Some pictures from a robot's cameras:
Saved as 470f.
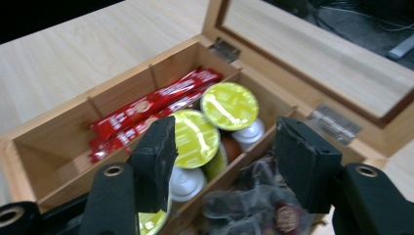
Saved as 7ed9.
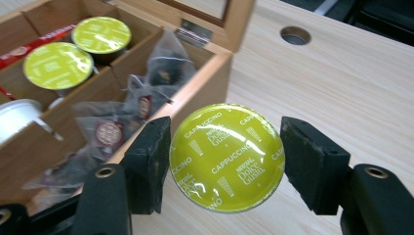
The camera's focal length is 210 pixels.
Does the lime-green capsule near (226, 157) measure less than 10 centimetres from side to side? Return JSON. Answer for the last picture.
{"result": true}
